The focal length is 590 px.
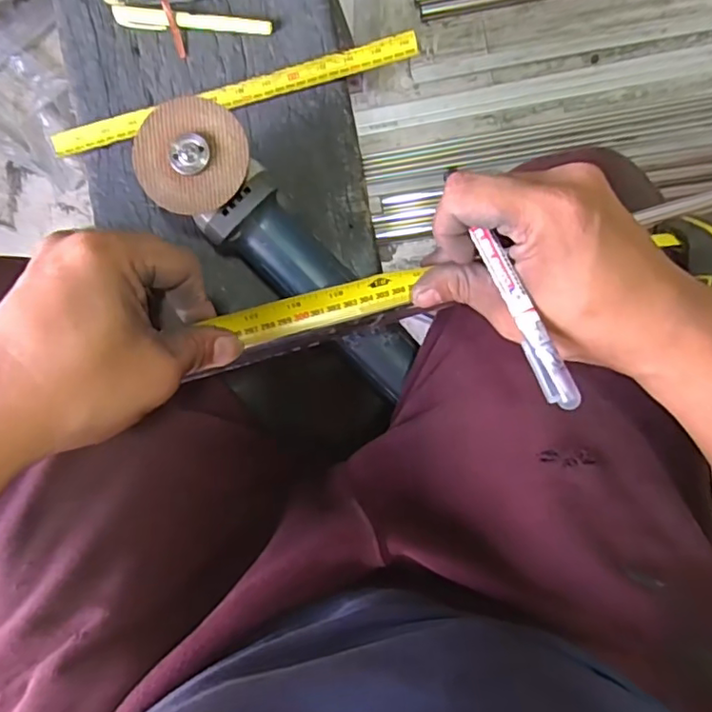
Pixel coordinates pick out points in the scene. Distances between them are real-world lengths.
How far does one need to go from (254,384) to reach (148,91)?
0.278 metres

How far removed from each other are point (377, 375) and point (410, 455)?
0.101 m

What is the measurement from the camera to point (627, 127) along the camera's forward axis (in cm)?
90.0

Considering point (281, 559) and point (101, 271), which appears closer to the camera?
point (101, 271)

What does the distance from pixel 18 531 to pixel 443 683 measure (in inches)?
9.40

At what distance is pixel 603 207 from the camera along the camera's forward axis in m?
0.272

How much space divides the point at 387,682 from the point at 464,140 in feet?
2.640

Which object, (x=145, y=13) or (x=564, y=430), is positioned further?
(x=145, y=13)

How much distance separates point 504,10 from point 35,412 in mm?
920

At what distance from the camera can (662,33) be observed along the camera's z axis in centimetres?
89.2

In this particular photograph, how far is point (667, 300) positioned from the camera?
28.2cm

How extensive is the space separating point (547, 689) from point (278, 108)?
0.473m

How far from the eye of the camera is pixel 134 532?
0.348 meters

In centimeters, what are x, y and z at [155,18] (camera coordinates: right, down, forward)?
(-17.6, -29.6, 50.9)

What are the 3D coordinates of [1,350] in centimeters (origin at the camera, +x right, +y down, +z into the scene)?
(-14.8, -0.2, 24.2)

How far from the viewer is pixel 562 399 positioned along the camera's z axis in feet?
0.937

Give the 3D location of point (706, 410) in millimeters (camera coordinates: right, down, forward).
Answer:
(167, 26, 284)

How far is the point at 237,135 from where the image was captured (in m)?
0.433

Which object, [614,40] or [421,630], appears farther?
[614,40]

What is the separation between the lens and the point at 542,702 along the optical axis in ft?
0.855

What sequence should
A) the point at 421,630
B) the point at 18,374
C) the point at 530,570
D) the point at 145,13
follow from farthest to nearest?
the point at 145,13, the point at 530,570, the point at 421,630, the point at 18,374

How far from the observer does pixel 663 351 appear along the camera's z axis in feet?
0.932

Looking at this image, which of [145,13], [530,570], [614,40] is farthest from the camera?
[614,40]
